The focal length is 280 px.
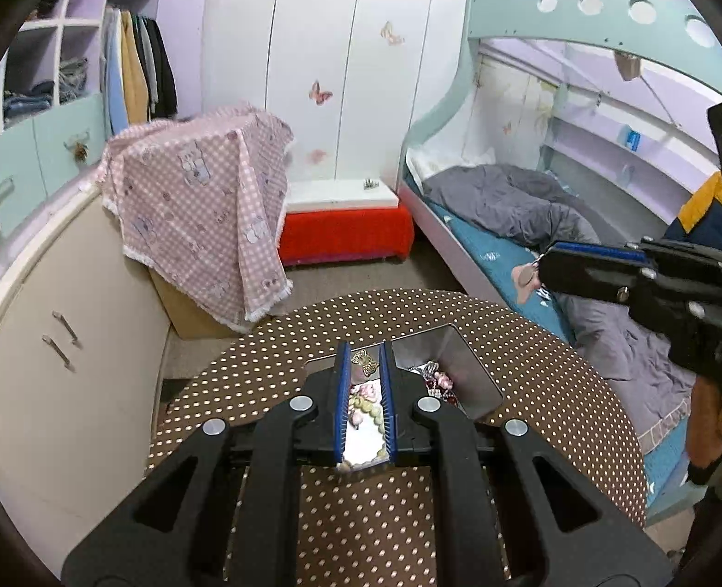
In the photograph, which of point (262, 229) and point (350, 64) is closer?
point (262, 229)

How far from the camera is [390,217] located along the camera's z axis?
1.374m

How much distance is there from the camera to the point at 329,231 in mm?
1346

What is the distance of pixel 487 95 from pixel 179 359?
2156mm

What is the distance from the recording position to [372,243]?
1457mm

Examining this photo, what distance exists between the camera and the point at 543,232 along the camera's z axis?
0.964 m

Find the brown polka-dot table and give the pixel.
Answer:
(363, 525)

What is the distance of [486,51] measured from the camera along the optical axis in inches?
42.01

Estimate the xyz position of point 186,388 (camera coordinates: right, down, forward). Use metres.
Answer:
(-0.180, 0.100, 0.242)

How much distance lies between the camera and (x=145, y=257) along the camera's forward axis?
75.1 centimetres

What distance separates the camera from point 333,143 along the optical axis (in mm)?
1376

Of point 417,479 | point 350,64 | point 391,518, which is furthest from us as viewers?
point 350,64

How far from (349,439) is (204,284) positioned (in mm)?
840

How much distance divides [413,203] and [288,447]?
1510 mm

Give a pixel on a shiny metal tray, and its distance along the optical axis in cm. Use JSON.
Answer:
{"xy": [474, 368], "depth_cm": 23.0}

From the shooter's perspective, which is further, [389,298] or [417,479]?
[389,298]

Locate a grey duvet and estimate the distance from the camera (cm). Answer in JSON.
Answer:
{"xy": [525, 211], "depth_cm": 101.9}

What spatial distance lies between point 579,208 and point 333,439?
1.554 meters

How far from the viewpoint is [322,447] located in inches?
2.70

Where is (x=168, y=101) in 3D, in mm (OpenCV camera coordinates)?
(-849, -819, 811)

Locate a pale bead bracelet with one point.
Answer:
(375, 412)
